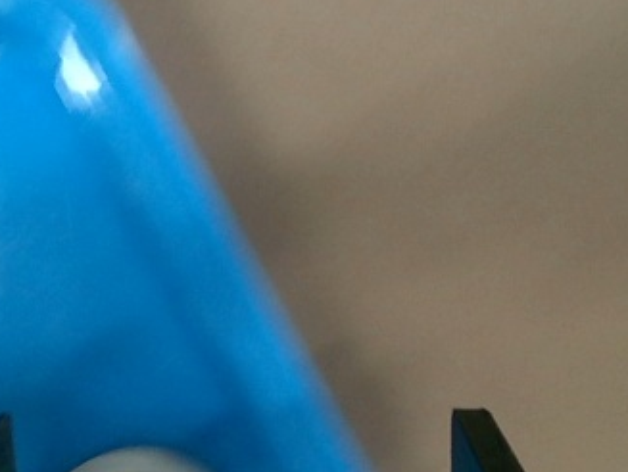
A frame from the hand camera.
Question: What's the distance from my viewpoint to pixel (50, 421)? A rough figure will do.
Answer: 24 centimeters.

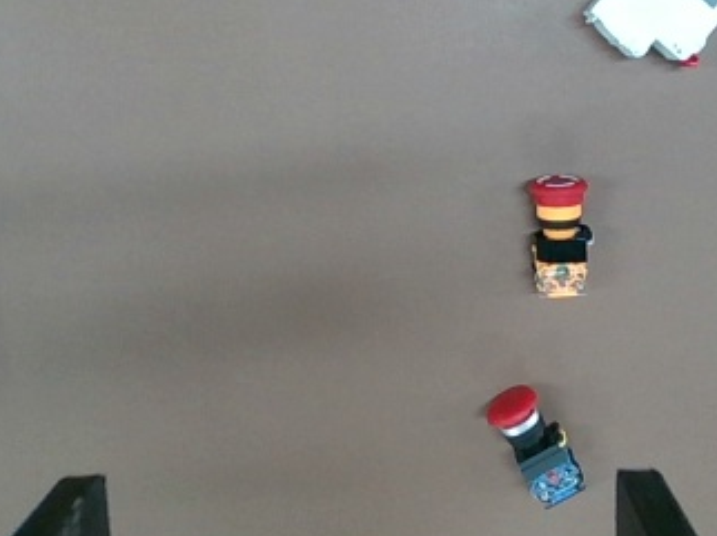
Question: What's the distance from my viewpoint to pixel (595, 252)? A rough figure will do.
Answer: 58 centimeters.

